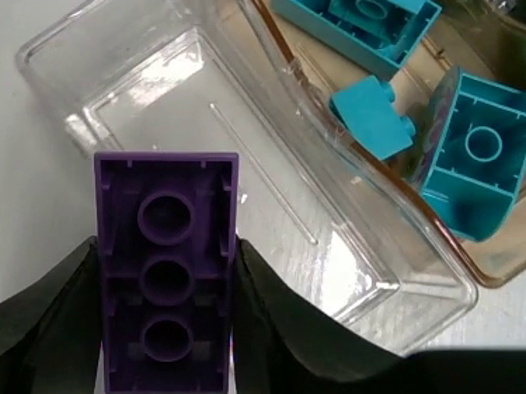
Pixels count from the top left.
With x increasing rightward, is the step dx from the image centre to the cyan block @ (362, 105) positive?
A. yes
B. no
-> A
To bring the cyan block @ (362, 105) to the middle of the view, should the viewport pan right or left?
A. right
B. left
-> A
